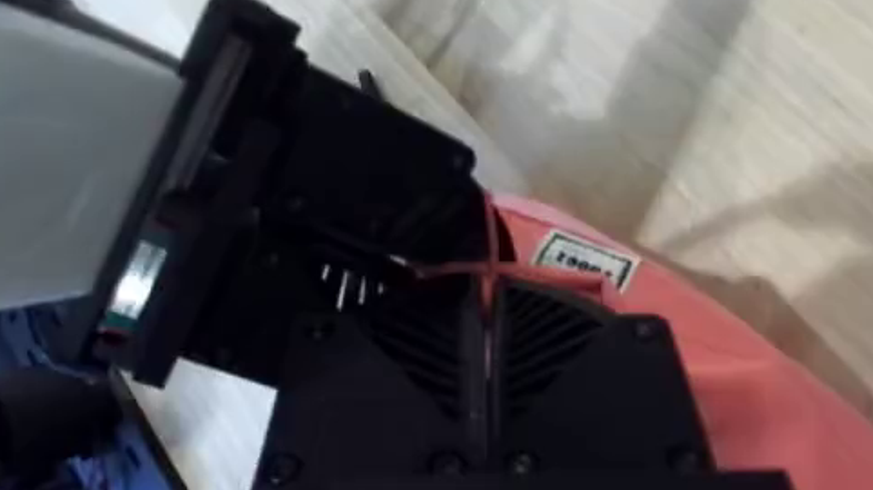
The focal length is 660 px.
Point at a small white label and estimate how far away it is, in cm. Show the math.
Location: (568, 251)
Edge pixels: (541, 246), (631, 273)
Size in pixels = √((631 - 541)² + (273 - 246)²) = 94 px
True size ≈ 3.4 cm
Depth = focal length · true size / size in pixels = 660 · 3.4 / 94 = 23.9 cm
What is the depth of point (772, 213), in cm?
24.6
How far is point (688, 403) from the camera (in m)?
0.143
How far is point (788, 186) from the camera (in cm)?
24.4
